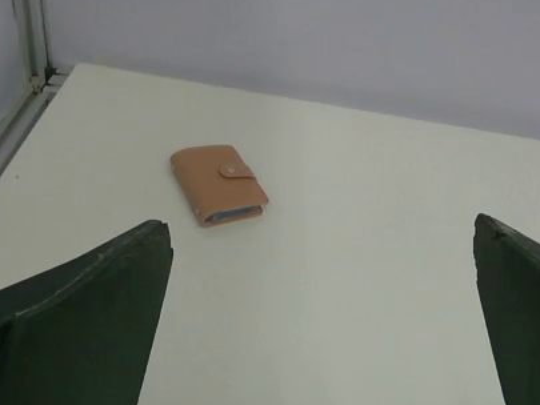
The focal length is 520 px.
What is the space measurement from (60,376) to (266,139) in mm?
596

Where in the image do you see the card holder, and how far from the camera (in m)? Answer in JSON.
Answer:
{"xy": [219, 184], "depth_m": 0.569}

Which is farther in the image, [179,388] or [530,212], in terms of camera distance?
[530,212]

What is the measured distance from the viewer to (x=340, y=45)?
0.715 meters

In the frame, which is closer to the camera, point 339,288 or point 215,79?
point 339,288

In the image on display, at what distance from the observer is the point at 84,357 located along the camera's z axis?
0.334ft

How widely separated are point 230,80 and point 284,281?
0.362 meters

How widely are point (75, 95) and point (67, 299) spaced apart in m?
0.644

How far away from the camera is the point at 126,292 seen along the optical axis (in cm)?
12.0

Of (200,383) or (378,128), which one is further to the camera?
(378,128)

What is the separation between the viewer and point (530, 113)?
0.786m

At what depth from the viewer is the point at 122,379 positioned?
12.0 cm

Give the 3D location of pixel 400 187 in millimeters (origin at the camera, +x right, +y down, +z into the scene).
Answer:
(166, -20, 649)

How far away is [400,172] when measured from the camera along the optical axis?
26.52 inches

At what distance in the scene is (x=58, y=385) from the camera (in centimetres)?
9.3

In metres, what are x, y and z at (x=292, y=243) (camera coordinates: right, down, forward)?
(0.025, 0.042, 0.554)

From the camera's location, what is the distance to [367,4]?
2.206 feet

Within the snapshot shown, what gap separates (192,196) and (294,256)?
123 mm
